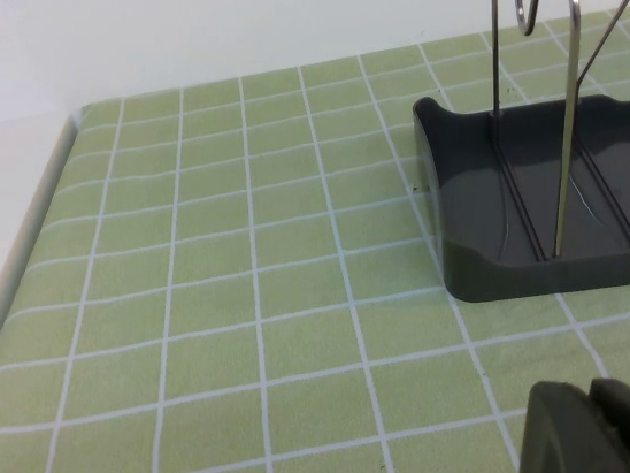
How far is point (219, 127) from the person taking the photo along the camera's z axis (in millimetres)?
562

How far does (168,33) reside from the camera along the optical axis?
594 mm

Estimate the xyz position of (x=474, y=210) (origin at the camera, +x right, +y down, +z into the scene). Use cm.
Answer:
(9.8, -1.6, 42.4)

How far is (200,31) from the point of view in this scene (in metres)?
0.596

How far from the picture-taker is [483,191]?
437 mm

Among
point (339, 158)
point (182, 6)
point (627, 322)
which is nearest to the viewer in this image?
point (627, 322)

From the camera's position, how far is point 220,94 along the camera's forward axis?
609mm

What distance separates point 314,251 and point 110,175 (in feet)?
0.663

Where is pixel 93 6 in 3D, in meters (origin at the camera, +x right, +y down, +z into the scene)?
(-0.182, -0.189, 0.573)

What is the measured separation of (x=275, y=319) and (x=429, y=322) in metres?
0.083

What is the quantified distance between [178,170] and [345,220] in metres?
0.153

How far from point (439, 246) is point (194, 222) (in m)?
0.166

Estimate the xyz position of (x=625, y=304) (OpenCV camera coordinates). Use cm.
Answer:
(15.3, 3.3, 34.1)

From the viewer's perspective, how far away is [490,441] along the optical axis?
0.294 meters

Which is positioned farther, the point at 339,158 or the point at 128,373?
the point at 339,158

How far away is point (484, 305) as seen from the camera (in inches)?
14.01

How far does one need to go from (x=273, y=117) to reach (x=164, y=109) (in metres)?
0.108

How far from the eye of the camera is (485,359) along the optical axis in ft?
1.078

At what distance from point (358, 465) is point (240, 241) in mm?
182

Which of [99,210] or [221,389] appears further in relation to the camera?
[99,210]

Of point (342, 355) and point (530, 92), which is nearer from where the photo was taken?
point (342, 355)

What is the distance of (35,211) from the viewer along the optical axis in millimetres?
510

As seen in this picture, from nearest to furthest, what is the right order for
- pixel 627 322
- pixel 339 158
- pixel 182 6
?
pixel 627 322, pixel 339 158, pixel 182 6
